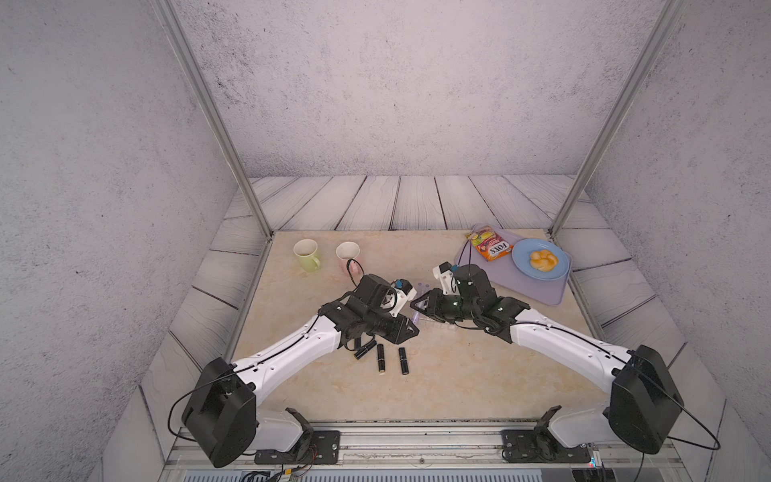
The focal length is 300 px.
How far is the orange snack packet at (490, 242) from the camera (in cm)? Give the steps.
Edge pixels: (477, 228), (503, 256)
Actual size ≈ 14.5 cm
Apparent size = √((503 - 477)² + (256 - 228)²) = 38 px
Depth = focal length × actual size / apparent size = 300 × 14.5 / 38 = 114.5 cm
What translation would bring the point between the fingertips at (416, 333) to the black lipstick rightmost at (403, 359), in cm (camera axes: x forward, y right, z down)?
10.1, -2.9, 10.2
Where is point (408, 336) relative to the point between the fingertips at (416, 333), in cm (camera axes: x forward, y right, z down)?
-3.8, -2.1, -0.1
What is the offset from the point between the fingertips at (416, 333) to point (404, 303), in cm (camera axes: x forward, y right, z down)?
-5.4, -3.1, -8.5
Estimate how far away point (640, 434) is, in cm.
42.5
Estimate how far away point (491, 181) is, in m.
1.093
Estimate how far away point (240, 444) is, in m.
0.437
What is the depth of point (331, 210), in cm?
120.0
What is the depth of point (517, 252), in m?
1.148
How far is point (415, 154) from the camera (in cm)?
101.7
